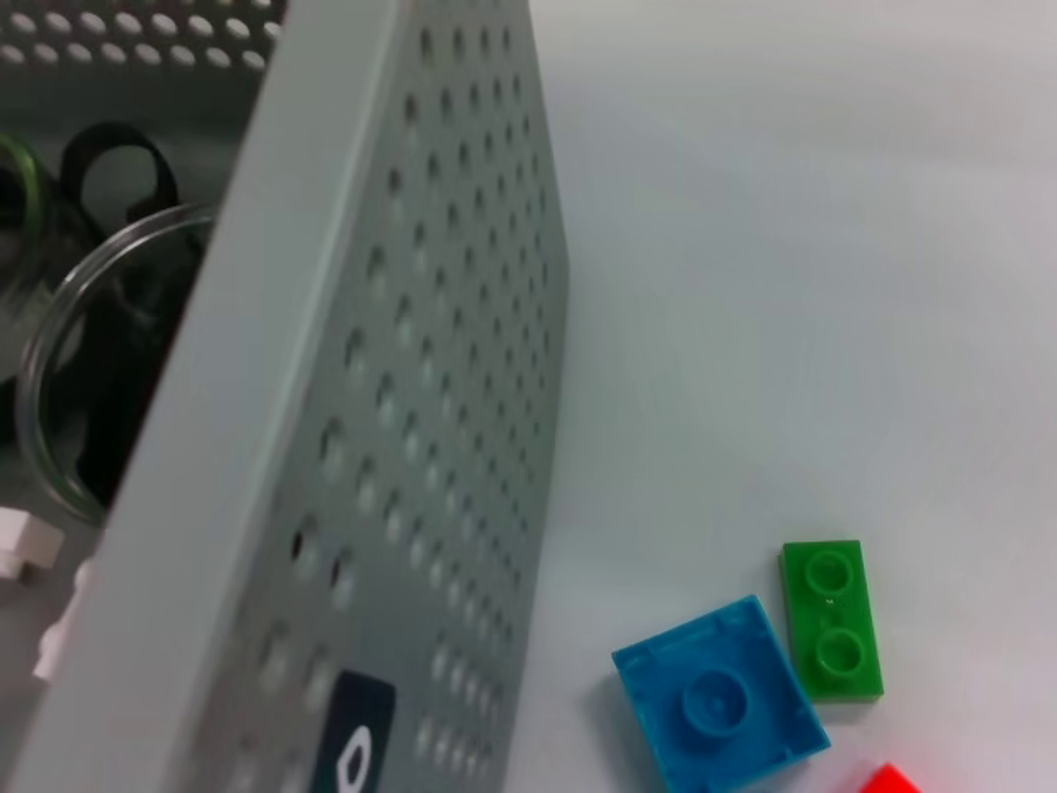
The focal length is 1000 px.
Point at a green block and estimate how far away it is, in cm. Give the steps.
Pixel: (828, 598)
Endpoints: (819, 543), (841, 700)
Size in pixels = √((841 - 819)² + (700 - 543)²) = 159 px
Real size ≈ 3.1 cm
Distance = focal length · real size / size in pixels = 1000 · 3.1 / 159 = 19.5 cm
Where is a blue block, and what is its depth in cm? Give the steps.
Pixel: (724, 711)
Endpoints: (646, 733), (791, 670)
Size in pixels = √((791 - 646)² + (733 - 670)²) = 158 px
Real size ≈ 3.1 cm
Distance = focal length · real size / size in pixels = 1000 · 3.1 / 158 = 19.6 cm
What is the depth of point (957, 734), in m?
0.20
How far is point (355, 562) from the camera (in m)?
0.11
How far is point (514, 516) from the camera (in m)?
0.18
